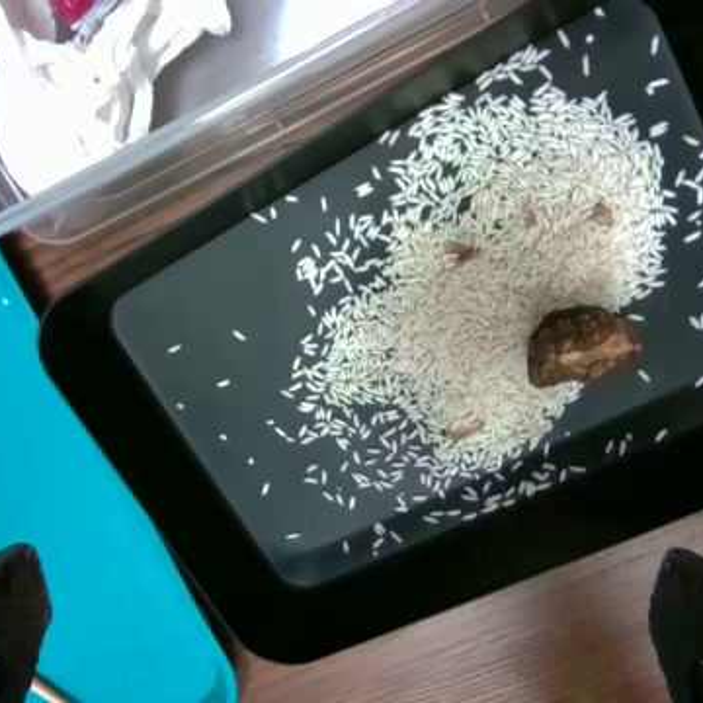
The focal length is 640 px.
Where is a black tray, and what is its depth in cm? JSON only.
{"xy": [305, 598], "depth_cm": 30.9}
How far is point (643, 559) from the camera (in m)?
0.287
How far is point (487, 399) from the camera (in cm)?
27.0
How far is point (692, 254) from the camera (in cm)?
24.4
